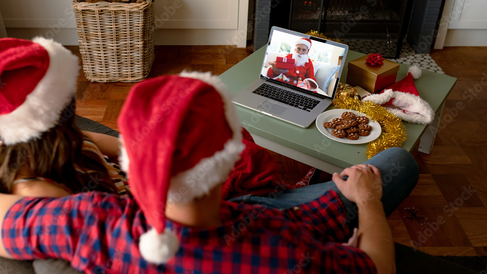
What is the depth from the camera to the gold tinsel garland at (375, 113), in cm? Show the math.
Edge pixels: (337, 95), (375, 154)
Actual size parallel to the image plane ≈ 25.2 cm
Apparent size = sqrt((375 - 337)^2 + (154 - 95)^2) = 70 px
Focal length ≈ 420 px
Depth = focal length * actual size / apparent size = 420 * 25.2 / 70 = 151.2 cm
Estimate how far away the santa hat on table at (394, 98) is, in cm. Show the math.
Edge pixels: (363, 101), (417, 66)
Actual size parallel to the image plane ≈ 24.9 cm
Apparent size = sqrt((417 - 363)^2 + (101 - 66)^2) = 64 px
Depth = focal length * actual size / apparent size = 420 * 24.9 / 64 = 163.4 cm
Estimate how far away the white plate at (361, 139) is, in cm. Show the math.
Edge pixels: (315, 122), (381, 131)
Actual size parallel to the image plane ≈ 24.2 cm
Apparent size = sqrt((381 - 315)^2 + (131 - 122)^2) = 67 px
Depth = focal length * actual size / apparent size = 420 * 24.2 / 67 = 151.7 cm
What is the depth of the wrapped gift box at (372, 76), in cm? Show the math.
Edge pixels: (347, 67), (396, 80)
Actual size parallel to the image plane ≈ 20.7 cm
Apparent size = sqrt((396 - 347)^2 + (80 - 67)^2) = 51 px
Depth = focal length * actual size / apparent size = 420 * 20.7 / 51 = 170.5 cm
